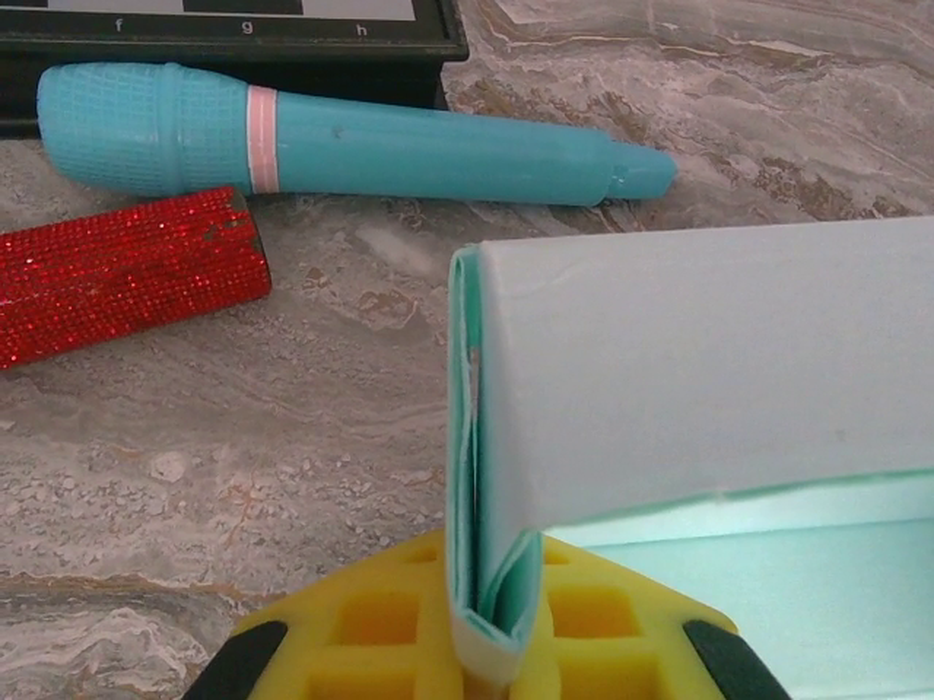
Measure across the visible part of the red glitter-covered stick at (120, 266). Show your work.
Actual size ≈ 3.7 cm
Opposite edges: (106, 213), (137, 330)
Size in the image = sqrt((137 - 106)^2 + (330 - 213)^2) = 121 px
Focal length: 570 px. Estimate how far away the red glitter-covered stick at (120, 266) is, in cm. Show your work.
Distance = focal length * actual size / size in the image = 570 * 3.7 / 121 = 17.4 cm
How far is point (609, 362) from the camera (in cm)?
6.1
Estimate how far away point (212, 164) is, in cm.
18.9
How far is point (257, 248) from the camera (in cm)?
18.3
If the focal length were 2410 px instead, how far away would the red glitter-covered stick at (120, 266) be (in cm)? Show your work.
Distance = focal length * actual size / size in the image = 2410 * 3.7 / 121 = 73.7 cm
